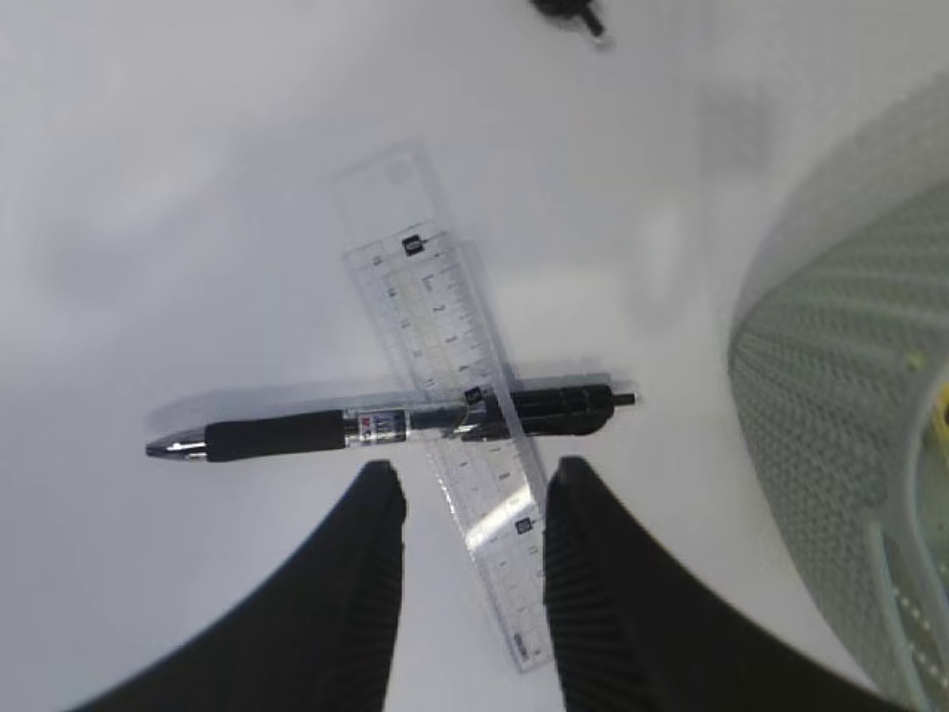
Taking image rows numbered from the bottom, is the row of the ruler near x=409, y=273 minus the row of the black pen near x=582, y=408 negative or positive?
positive
If you scanned the image starting at its left edge, which would you reach last, the ruler near x=409, y=273 or the black pen near x=582, y=408?
the black pen
If the black pen near x=582, y=408 is going to bump into the ruler near x=409, y=273 by moving sideways, it has to move which way in the picture, left or right?
left
